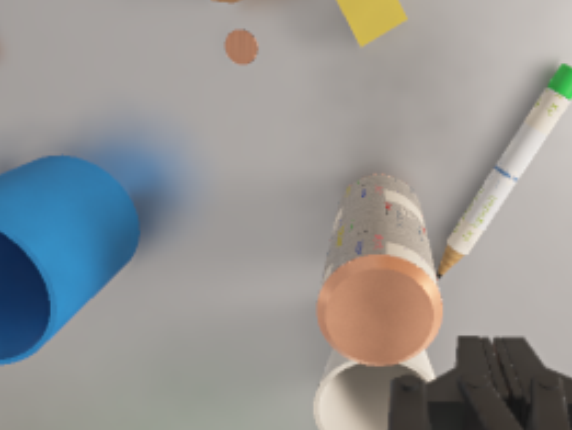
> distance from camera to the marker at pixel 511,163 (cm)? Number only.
30.9
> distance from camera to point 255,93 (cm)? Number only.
33.6
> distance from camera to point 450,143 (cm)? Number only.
32.6
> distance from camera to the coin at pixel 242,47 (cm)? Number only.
32.7
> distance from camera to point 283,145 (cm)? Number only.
34.4
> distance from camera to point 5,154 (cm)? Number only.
37.4
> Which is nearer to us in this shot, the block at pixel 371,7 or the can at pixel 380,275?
can
